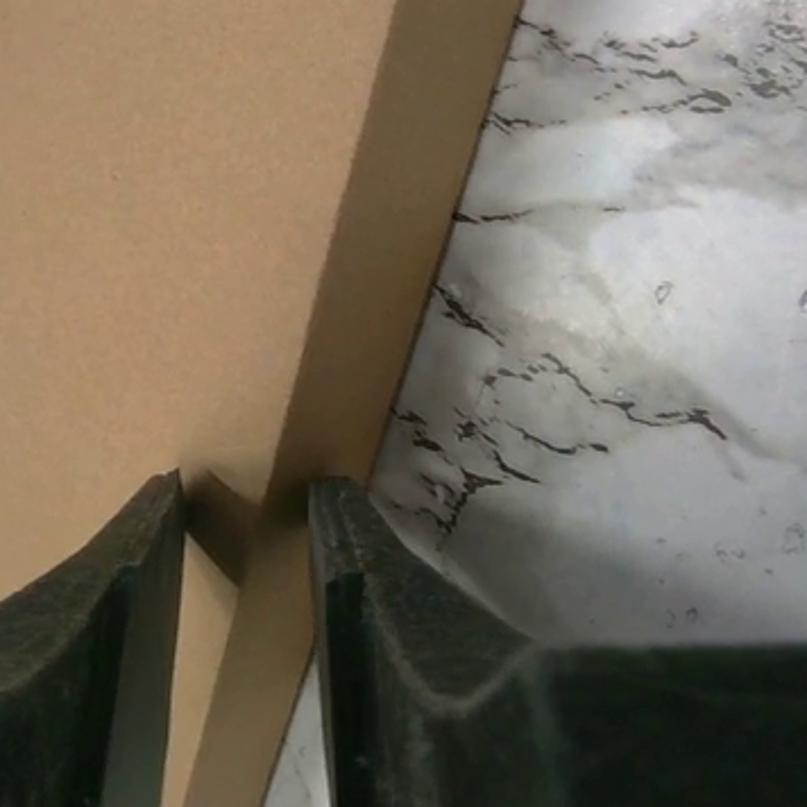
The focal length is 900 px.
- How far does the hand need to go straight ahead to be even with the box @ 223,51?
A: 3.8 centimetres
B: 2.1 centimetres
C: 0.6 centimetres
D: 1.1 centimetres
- A: 3.8 centimetres
